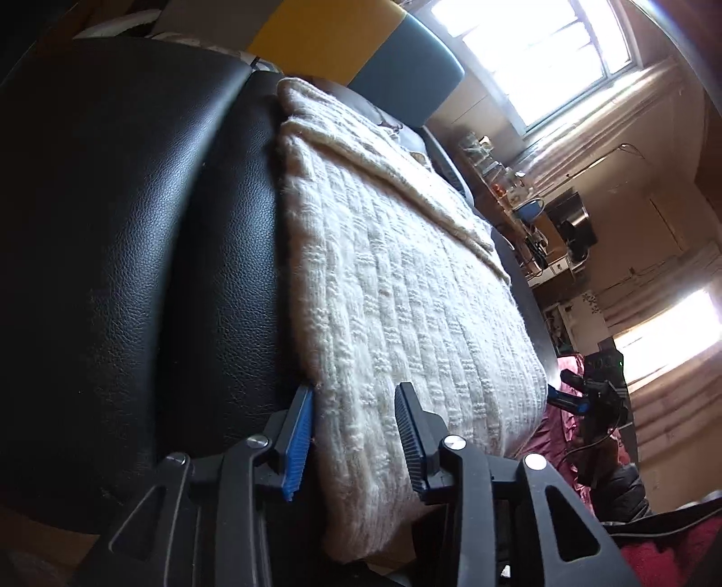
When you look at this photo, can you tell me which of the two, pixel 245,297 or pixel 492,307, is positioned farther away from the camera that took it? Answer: Pixel 492,307
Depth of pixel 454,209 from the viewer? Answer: 39.0 centimetres
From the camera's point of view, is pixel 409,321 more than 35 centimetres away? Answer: No
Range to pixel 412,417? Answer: 10.2 centimetres
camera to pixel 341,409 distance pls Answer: 13.5 centimetres
